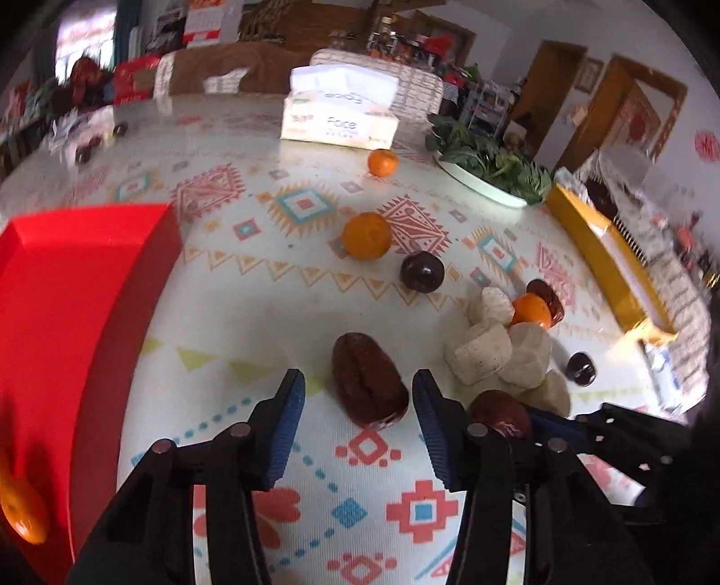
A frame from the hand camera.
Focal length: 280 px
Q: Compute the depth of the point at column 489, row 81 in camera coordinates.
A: About 258.0 centimetres.
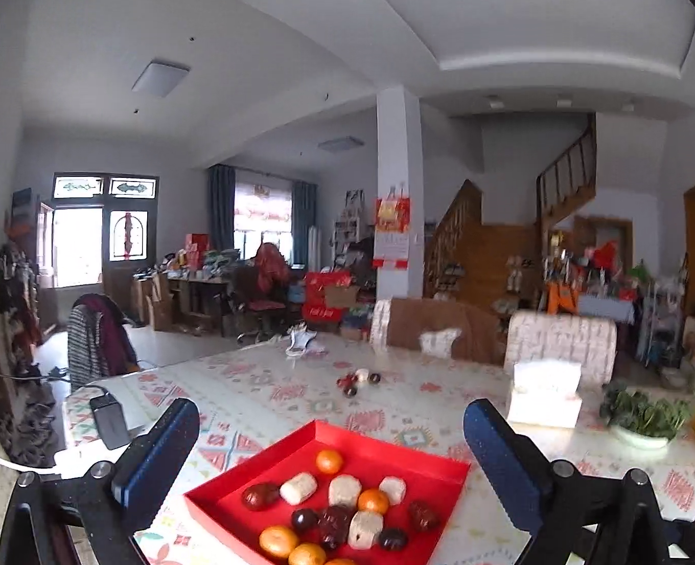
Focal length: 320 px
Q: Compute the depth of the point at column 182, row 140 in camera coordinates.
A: About 476.7 centimetres.
